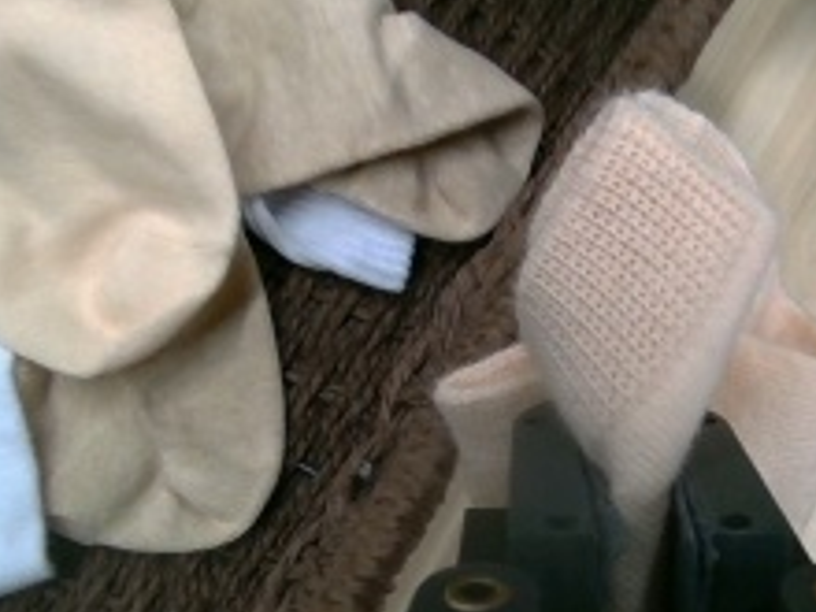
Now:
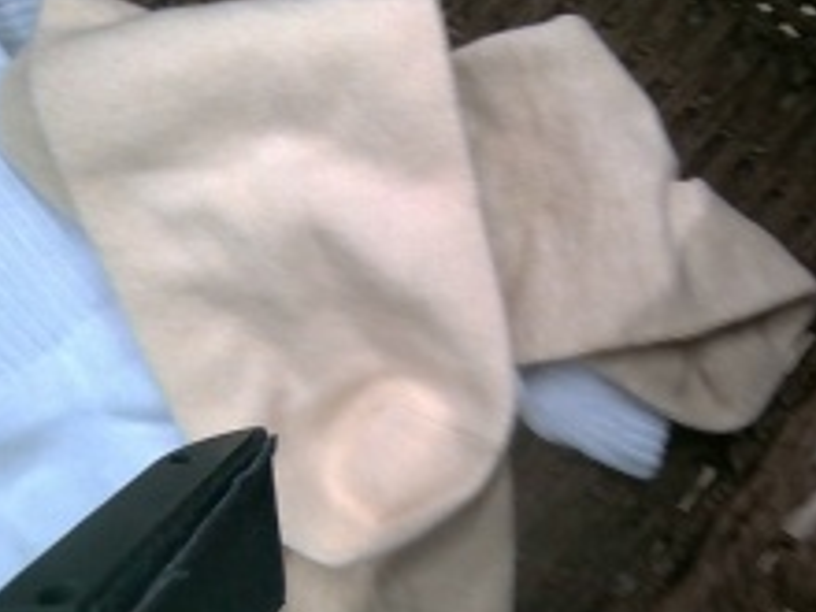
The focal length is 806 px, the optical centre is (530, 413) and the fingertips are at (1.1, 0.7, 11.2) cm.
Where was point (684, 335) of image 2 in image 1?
[404, 145]
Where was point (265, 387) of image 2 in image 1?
[3, 223]
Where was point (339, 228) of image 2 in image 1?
[40, 53]
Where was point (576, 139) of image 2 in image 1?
out of view
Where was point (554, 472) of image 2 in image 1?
[315, 299]
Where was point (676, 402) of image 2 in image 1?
[417, 216]
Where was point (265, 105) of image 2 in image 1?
out of view
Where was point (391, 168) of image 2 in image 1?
out of view
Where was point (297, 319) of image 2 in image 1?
[22, 152]
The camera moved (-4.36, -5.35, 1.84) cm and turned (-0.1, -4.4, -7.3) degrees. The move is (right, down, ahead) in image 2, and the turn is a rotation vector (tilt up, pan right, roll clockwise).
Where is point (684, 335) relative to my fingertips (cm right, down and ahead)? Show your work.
Match in image 1: (404, 145)
Lens distortion: small
With the camera's turn undone = (404, 145) rotated by (0.1, 4.4, 7.3) degrees = (501, 136)
Shift in y = 136 - 335 = -199 px
Pixels from centre = 136 - 413 = -277 px
Depth = (focal length · move down - pixels from centre · move ahead) / shift = (806 · (-5.35) - (-277) · 1.84) / (-199) = (-4312.1 - (-509.68)) / (-199) = -3802.42 / (-199) = 19.1 cm
Right of the camera = (x - centre x) · depth / focal length = (684 - 530) · 19.1 / 806 = 3.6 cm
Down from the camera = (y - centre y) · depth / focal length = (335 - 413) · 19.1 / 806 = -1.8 cm
Offset = (right, down, depth) - fingertips = (3.6, -1.8, 19.1) - (1.1, 0.7, 11.2) = (2.5, -2.5, 7.9) cm
Between the fingers? no
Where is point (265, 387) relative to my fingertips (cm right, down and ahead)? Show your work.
Match in image 1: (3, 223)
Lens distortion: small
With the camera's turn undone = (3, 223) rotated by (0.1, 4.4, 7.3) degrees = (114, 171)
Shift in y = 171 - 387 = -216 px
Pixels from centre = 171 - 413 = -242 px
Depth = (focal length · move down - pixels from centre · move ahead) / shift = (806 · (-5.35) - (-242) · 1.84) / (-216) = (-4312.1 - (-445.28)) / (-216) = -3866.82 / (-216) = 17.9 cm
Right of the camera = (x - centre x) · depth / focal length = (265 - 530) · 17.9 / 806 = -5.9 cm
Down from the camera = (y - centre y) · depth / focal length = (387 - 413) · 17.9 / 806 = -0.6 cm
Offset = (right, down, depth) - fingertips = (-5.9, -0.6, 17.9) - (1.1, 0.7, 11.2) = (-7.0, -1.3, 6.7) cm
Between the fingers? no
